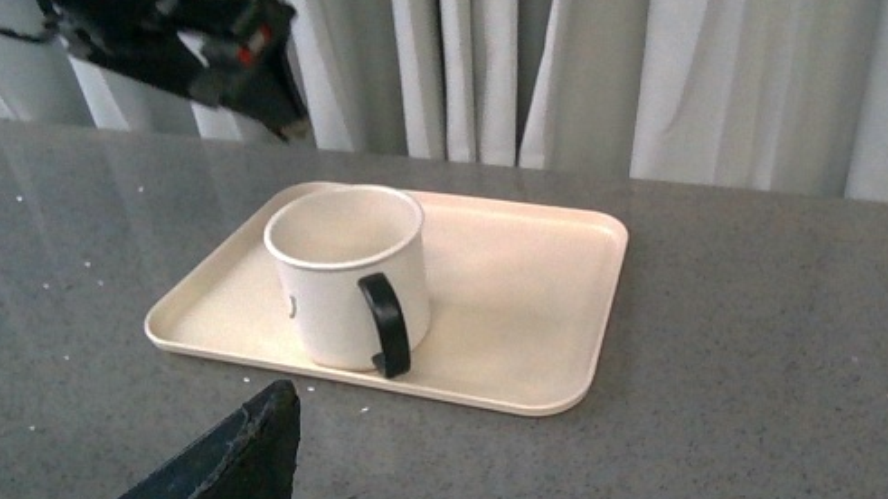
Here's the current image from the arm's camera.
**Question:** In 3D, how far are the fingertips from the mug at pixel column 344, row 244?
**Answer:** 40.7 cm

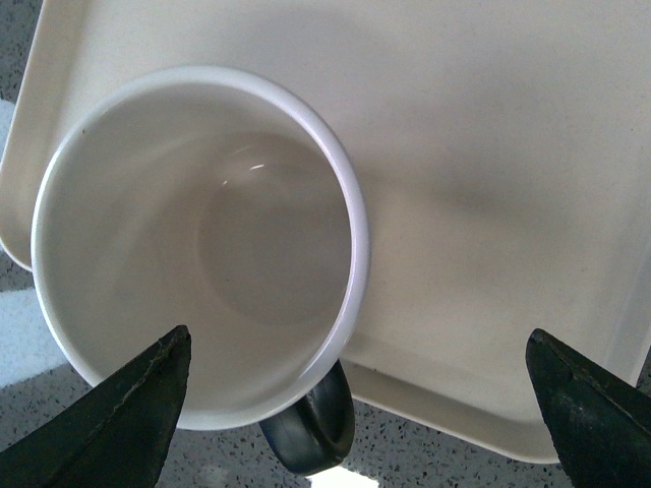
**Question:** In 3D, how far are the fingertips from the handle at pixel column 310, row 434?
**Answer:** 3.5 cm

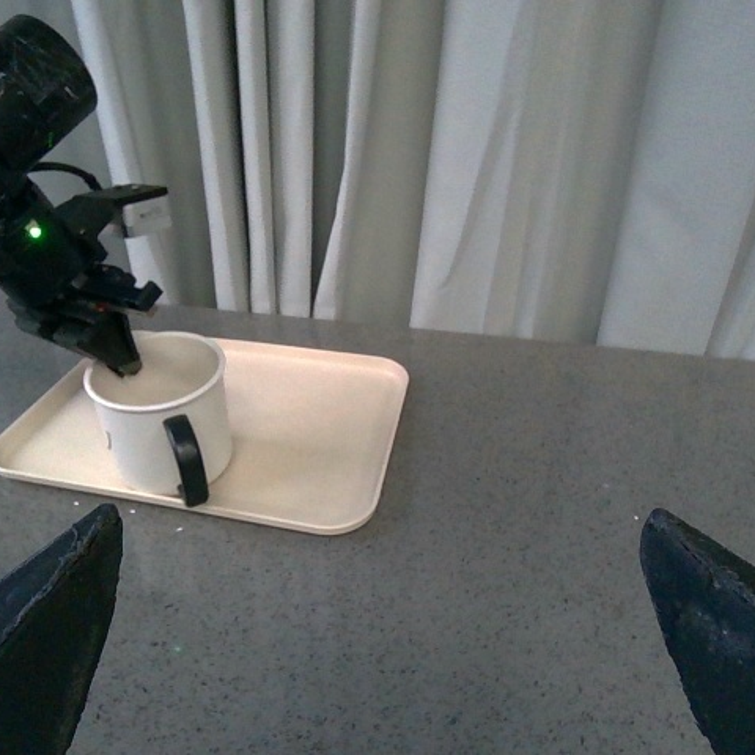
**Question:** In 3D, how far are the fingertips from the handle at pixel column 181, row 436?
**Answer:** 31.4 cm

